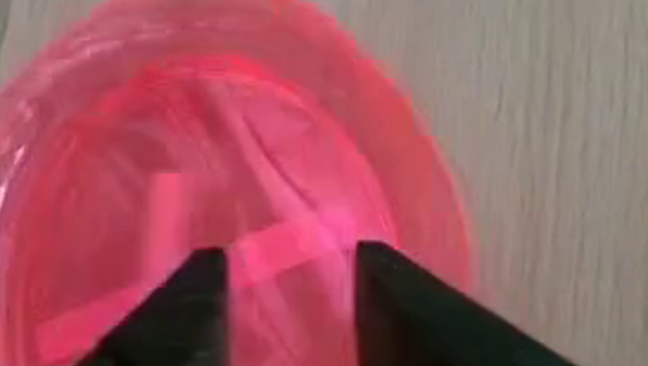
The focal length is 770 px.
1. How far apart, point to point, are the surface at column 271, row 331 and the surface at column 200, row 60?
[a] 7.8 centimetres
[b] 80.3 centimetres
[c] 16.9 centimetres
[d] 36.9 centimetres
a
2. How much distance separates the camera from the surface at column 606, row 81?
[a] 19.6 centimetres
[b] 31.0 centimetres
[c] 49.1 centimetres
a
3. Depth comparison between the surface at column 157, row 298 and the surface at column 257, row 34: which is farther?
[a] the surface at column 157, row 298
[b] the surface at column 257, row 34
b
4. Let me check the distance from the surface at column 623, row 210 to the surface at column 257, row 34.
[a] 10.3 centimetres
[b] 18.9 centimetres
a
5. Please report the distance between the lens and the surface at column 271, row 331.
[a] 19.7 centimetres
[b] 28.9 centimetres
a
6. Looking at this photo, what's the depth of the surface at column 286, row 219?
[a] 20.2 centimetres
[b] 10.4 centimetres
a
